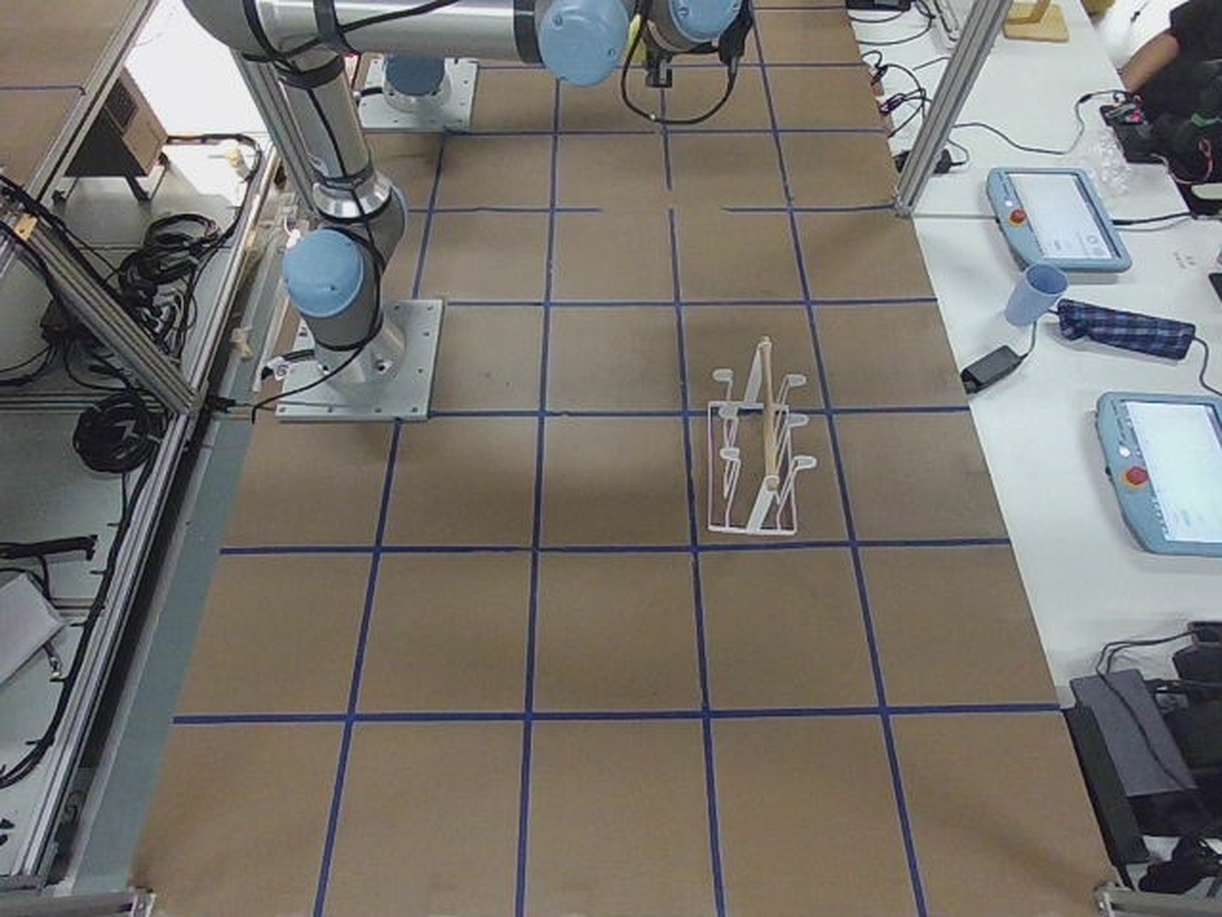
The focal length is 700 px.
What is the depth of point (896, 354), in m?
1.234
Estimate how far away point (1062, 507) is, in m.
1.176
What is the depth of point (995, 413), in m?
1.265
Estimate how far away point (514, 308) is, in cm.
129.4
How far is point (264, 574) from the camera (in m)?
1.044
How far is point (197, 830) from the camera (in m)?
0.880
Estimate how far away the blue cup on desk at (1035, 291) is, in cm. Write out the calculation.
Real span ≈ 12.8 cm
Opposite edges: (1013, 318), (1057, 264)
Span in the image = √((1057 − 1013)² + (318 − 264)²) = 70 px
Distance = focal length × real span / span in the image = 700 × 12.8 / 70 = 128.0 cm
